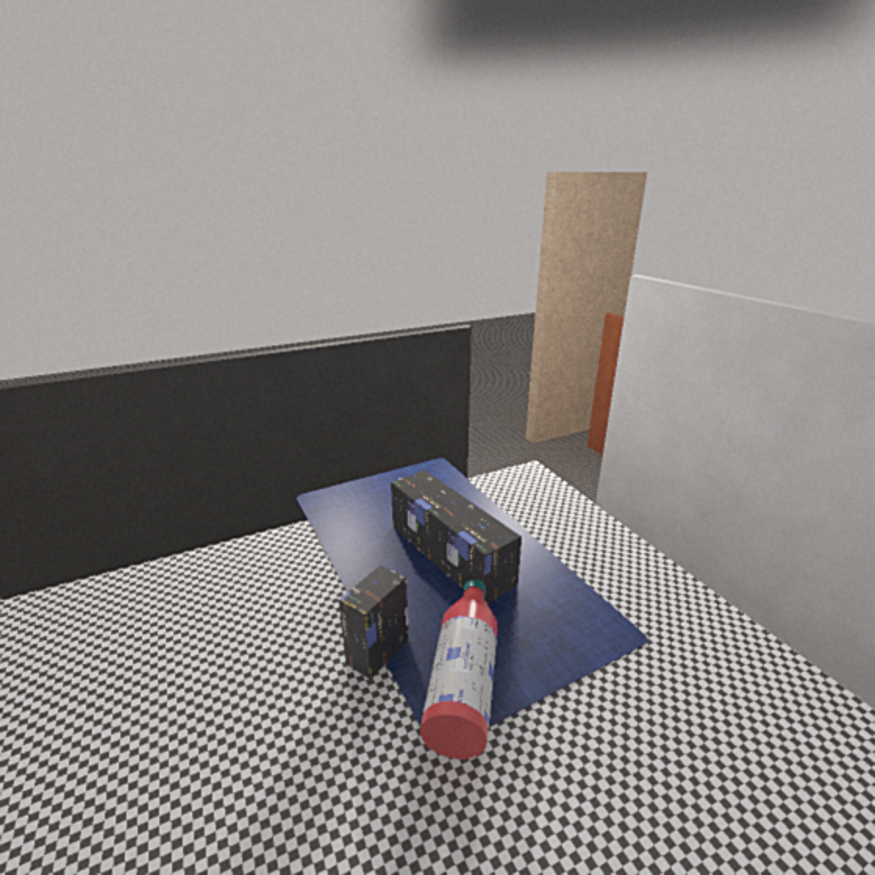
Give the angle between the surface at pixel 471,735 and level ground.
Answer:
90 deg
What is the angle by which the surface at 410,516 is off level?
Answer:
90 deg
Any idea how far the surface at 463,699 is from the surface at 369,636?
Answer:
13.1 cm
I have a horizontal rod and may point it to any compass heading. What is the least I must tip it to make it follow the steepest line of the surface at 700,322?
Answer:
90 deg
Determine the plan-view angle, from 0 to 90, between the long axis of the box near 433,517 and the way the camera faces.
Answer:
37 deg
